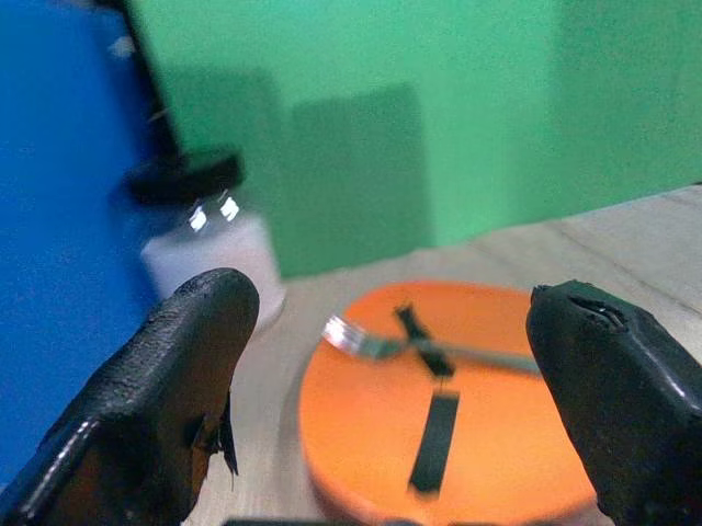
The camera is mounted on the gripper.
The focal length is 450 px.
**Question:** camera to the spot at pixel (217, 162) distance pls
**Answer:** Looking through the camera, the spot at pixel (217, 162) is about 0.346 m away.

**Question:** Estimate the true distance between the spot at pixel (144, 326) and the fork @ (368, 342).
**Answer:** As the crow flies, the spot at pixel (144, 326) to the fork @ (368, 342) is 0.275 m.

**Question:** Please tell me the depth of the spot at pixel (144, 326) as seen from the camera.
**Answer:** The distance from the camera to the spot at pixel (144, 326) comes out to 0.072 m.

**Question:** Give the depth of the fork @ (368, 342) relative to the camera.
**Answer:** Along the camera's viewing axis, the fork @ (368, 342) is 0.339 m out.

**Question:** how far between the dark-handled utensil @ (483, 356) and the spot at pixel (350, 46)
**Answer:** The 3D distance between the dark-handled utensil @ (483, 356) and the spot at pixel (350, 46) comes to 0.295 m.

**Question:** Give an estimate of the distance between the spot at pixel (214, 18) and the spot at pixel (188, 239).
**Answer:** The spot at pixel (214, 18) and the spot at pixel (188, 239) sit about 0.193 m from each other.

